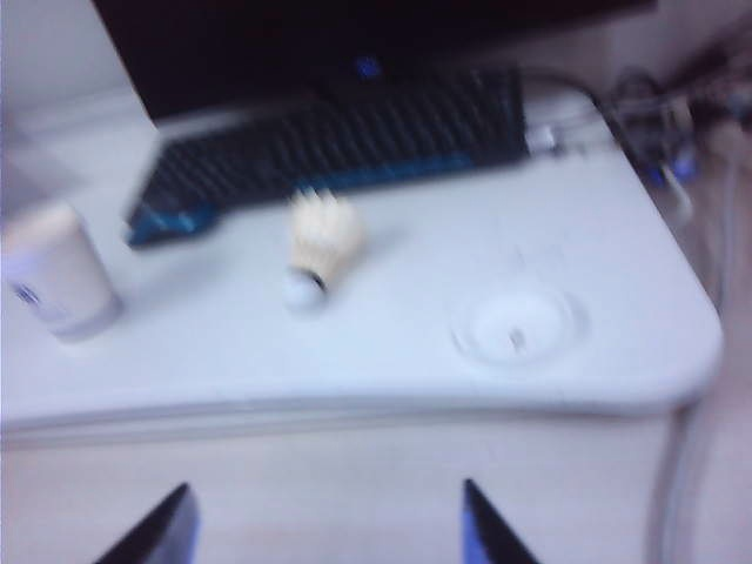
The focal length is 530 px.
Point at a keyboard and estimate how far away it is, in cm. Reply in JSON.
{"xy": [342, 147], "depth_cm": 55.9}
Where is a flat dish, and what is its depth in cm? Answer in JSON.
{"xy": [515, 327], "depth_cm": 31.9}
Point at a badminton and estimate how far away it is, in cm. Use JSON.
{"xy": [320, 250], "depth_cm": 39.7}
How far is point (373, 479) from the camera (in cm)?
32.8
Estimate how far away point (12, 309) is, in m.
0.512
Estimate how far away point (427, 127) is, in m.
0.539
